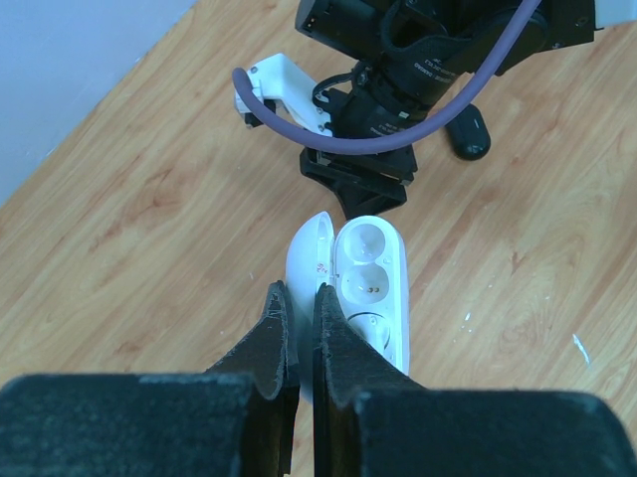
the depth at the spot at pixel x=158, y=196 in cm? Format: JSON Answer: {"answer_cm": 48.2}
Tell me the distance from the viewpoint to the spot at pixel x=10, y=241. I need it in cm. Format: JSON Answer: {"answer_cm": 47.9}
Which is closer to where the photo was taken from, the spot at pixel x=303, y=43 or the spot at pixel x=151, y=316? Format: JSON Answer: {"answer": "spot at pixel x=151, y=316"}
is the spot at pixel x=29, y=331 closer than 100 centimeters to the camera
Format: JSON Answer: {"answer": true}
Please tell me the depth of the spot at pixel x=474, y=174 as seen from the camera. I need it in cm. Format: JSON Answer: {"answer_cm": 46.1}
